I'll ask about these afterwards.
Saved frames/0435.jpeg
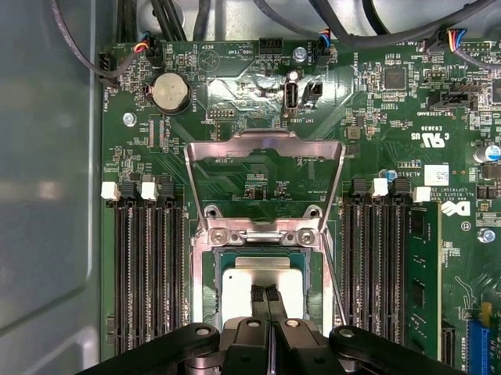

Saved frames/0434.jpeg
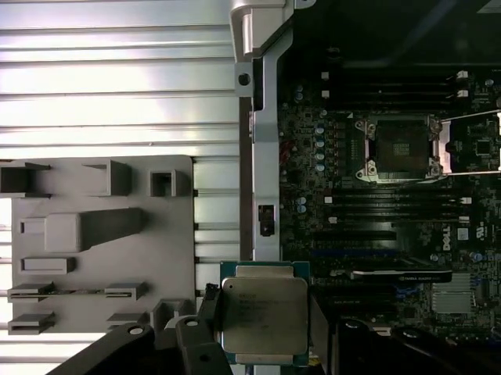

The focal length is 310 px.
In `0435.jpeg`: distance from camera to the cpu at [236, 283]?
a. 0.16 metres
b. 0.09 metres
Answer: a
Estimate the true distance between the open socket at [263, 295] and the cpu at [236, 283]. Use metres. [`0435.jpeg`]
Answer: 0.02 metres.
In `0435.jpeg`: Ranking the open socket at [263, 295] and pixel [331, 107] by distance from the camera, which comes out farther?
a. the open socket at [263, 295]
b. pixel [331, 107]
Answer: b
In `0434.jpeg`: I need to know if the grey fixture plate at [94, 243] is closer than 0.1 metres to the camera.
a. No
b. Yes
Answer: a
